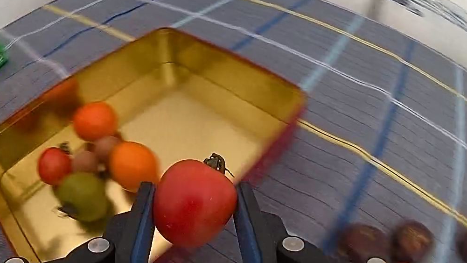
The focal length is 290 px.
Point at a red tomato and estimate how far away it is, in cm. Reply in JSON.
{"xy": [194, 199], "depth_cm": 9.8}
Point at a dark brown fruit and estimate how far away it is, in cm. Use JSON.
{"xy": [412, 237], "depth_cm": 15.0}
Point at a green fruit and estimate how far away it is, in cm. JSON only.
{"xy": [83, 196], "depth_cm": 18.0}
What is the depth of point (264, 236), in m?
0.082
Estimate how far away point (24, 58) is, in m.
0.372
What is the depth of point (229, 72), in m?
0.274
